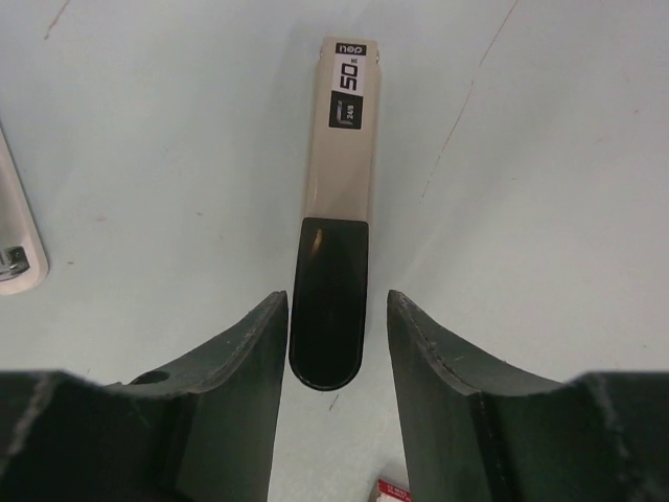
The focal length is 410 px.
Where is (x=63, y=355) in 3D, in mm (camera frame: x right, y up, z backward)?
(-143, -52, -209)

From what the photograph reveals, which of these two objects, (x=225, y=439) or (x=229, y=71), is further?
(x=229, y=71)

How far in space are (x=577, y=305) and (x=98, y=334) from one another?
0.24 m

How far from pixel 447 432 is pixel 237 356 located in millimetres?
45

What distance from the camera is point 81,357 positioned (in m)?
0.21

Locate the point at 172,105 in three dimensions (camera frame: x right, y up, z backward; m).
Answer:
(-0.085, 0.076, -0.207)

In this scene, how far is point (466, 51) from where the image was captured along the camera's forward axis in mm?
204

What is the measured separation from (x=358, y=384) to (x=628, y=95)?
199 mm

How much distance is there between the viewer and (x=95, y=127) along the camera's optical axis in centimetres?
20.7

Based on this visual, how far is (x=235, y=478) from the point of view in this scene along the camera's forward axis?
78 mm

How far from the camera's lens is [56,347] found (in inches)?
8.23

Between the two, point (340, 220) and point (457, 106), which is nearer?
point (340, 220)

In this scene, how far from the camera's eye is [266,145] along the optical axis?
206 millimetres

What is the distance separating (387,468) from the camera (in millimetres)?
208

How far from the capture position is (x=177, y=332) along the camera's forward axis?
0.684ft

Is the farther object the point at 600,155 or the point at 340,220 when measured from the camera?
the point at 600,155

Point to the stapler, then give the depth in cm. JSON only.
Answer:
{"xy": [340, 188], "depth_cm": 16.4}

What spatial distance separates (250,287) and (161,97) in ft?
0.35
